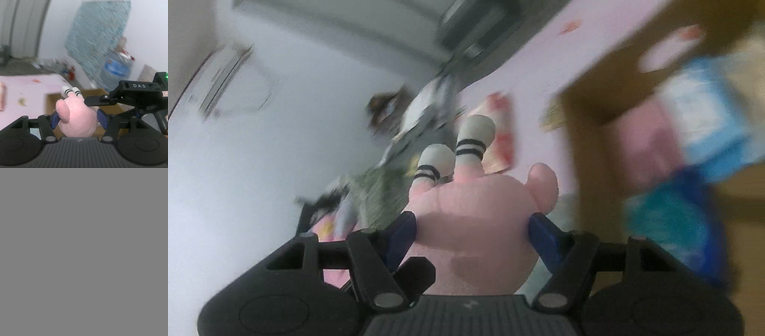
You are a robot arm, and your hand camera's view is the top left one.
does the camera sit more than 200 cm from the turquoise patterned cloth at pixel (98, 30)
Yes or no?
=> No.
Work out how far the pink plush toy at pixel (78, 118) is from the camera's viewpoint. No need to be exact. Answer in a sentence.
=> The pink plush toy at pixel (78, 118) has a depth from the camera of 14 cm.
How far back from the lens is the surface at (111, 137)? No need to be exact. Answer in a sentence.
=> In this image, the depth of the surface at (111, 137) is roughly 6 cm.
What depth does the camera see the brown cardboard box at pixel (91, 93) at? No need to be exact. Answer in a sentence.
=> Measured from the camera, the brown cardboard box at pixel (91, 93) is 49 cm away.
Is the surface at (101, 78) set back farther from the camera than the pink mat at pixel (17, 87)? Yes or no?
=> Yes.
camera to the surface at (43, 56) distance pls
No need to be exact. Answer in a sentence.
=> Seen from the camera, the surface at (43, 56) lies at a depth of 195 cm.
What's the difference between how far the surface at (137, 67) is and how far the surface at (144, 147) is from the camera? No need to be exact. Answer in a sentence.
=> The surface at (137, 67) is more remote from the camera than the surface at (144, 147) by 77 cm.
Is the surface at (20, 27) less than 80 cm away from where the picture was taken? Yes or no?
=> No.
